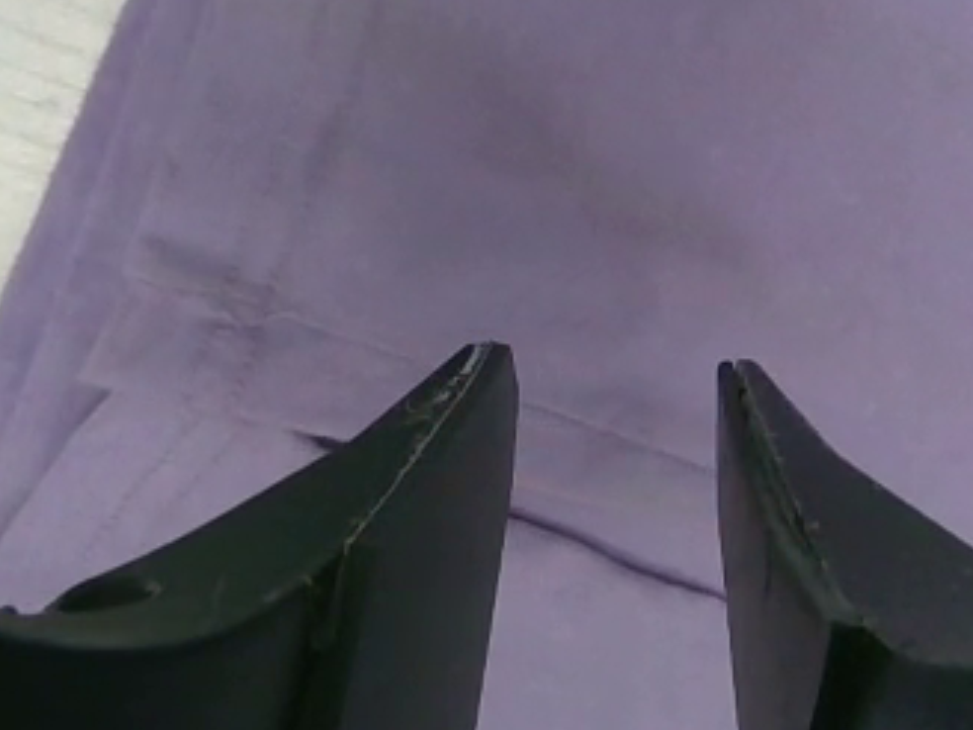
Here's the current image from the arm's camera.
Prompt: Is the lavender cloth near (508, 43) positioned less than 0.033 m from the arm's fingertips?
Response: no

